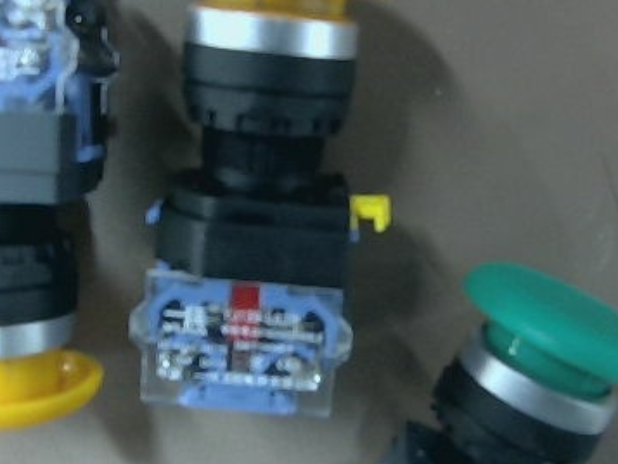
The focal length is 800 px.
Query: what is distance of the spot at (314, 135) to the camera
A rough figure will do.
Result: 13cm
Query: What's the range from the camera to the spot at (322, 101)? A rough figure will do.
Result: 13cm
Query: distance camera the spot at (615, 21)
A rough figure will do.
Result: 15cm
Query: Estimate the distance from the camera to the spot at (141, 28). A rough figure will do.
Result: 15cm
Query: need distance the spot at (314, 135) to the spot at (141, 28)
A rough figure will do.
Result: 5cm
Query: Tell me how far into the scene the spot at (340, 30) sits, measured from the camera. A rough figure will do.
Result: 13cm
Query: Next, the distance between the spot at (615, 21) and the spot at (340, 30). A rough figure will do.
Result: 6cm
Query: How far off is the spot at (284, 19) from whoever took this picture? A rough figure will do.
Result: 12cm
